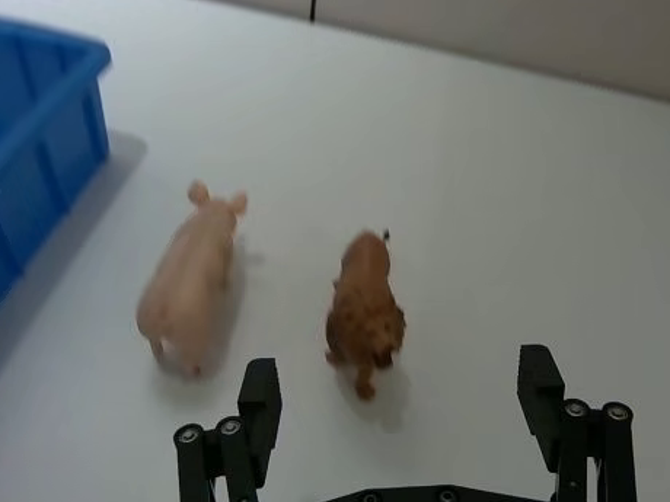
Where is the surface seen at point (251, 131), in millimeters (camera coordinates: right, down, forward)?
(-58, -83, 402)

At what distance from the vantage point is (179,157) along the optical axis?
375 mm

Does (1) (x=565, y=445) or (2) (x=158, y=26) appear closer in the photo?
(1) (x=565, y=445)

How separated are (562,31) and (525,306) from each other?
29.6 cm

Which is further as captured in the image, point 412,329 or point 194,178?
point 194,178

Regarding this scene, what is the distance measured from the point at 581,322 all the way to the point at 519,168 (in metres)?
0.134

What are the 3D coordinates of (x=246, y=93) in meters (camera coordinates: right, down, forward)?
(-0.065, -0.118, 0.430)

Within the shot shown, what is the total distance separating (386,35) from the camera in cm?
52.2

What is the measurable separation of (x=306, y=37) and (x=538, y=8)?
203mm

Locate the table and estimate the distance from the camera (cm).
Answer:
[574, 210], 37.6 cm

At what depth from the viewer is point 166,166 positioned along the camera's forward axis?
36.9 cm

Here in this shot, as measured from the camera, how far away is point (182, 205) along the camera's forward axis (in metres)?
0.347

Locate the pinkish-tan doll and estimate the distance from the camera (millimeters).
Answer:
(188, 290), 250 millimeters

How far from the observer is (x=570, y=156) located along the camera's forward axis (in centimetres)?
41.8

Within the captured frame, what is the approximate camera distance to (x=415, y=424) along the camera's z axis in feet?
0.872

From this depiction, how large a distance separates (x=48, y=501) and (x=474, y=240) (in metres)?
0.249

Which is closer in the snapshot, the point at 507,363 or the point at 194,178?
the point at 507,363

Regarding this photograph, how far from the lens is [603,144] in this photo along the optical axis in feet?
1.418

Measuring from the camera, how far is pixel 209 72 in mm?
444
